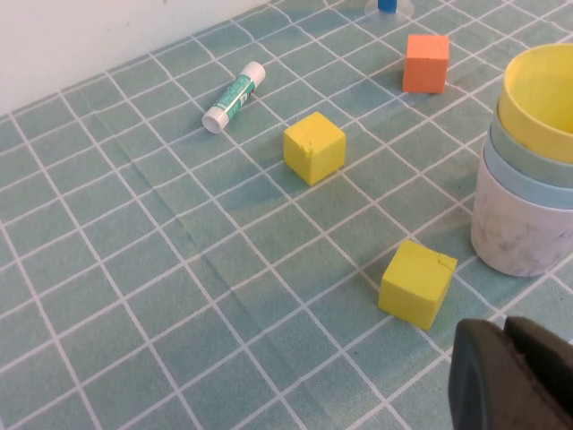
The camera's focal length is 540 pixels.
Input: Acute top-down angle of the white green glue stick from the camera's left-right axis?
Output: ~60 degrees
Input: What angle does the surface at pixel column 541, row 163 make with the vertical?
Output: ~1 degree
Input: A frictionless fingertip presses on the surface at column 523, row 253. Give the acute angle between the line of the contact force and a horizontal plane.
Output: ~5 degrees
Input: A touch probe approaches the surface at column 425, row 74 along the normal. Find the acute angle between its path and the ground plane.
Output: ~1 degree
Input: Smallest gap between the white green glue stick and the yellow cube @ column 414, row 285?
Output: ~20.4 centimeters
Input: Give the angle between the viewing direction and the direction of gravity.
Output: ~40 degrees
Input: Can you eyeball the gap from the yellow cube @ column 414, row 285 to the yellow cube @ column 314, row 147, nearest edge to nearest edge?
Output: ~10.0 centimeters
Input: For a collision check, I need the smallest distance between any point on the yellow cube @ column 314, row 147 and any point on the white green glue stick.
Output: ~7.1 centimeters
